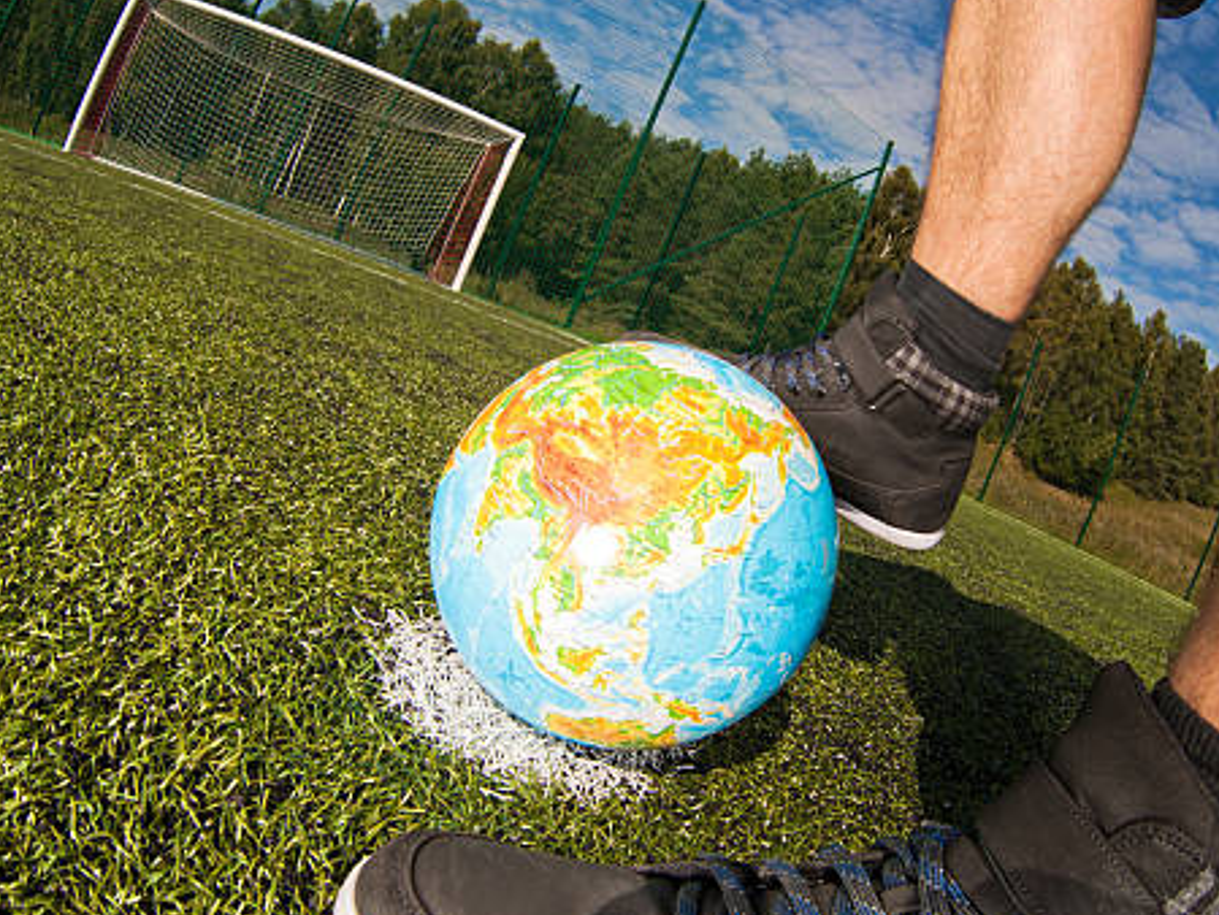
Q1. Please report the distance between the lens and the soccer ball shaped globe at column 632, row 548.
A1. 56.4 cm.

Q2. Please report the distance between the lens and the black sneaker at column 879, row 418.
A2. 62.7 cm.

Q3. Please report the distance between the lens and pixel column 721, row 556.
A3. 57.0 cm.

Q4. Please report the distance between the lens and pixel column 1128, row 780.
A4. 48.2 cm.

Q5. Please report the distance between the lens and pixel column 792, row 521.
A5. 59.1 cm.

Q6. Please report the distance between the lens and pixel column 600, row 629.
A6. 56.2 cm.

